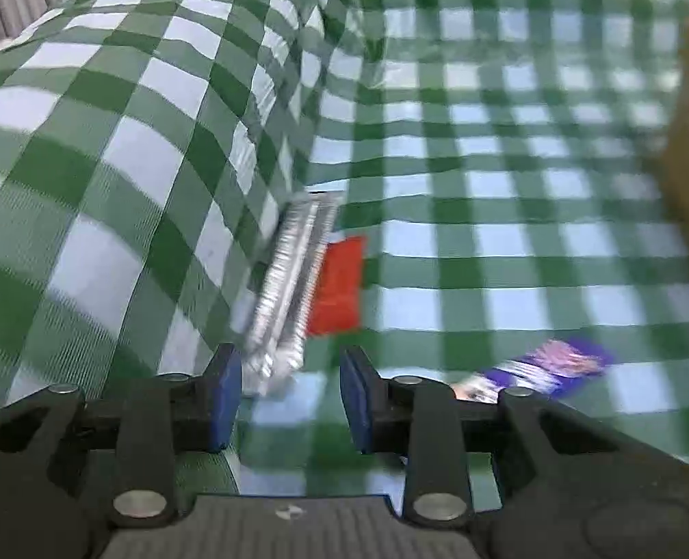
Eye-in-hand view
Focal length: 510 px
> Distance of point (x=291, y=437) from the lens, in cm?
24.0 cm.
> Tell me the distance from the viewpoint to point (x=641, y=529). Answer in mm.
53 mm.
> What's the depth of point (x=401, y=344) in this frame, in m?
0.273 m.
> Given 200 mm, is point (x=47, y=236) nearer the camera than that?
Yes.
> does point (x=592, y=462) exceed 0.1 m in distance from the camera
No.
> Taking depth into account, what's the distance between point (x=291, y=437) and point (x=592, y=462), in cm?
18.8 cm.
